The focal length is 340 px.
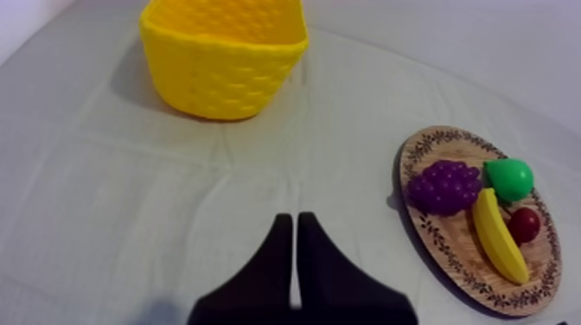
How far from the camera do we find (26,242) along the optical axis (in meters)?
0.24

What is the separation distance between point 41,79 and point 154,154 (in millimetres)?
238

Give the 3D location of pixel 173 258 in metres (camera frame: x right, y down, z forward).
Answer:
(-0.105, 0.084, 0.281)

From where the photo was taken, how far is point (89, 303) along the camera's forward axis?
0.23m

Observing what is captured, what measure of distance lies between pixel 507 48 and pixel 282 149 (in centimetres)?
61.6

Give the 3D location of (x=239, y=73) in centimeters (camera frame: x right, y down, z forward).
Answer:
(-5.3, -9.6, 34.1)

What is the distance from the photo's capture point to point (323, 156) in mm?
417

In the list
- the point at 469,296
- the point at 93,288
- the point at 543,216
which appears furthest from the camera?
the point at 543,216

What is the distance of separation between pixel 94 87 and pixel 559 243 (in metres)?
0.76

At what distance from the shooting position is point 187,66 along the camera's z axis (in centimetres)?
32.8

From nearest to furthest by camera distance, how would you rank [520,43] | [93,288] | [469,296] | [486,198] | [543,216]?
[93,288] < [469,296] < [486,198] < [543,216] < [520,43]

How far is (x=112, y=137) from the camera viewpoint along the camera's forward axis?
13.71 inches

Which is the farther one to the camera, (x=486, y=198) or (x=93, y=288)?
(x=486, y=198)

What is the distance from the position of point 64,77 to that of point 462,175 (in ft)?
1.82

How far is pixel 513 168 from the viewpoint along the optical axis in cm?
42.6

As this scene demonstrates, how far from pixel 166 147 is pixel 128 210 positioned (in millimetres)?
92

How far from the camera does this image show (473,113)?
0.60m

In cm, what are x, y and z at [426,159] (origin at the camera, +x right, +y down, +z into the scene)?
(19.6, -0.8, 45.4)

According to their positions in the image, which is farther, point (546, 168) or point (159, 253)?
point (546, 168)

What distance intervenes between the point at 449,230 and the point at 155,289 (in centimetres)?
34.1

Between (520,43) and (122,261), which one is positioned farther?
(520,43)

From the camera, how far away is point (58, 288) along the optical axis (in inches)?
8.86

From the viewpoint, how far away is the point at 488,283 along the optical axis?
334mm
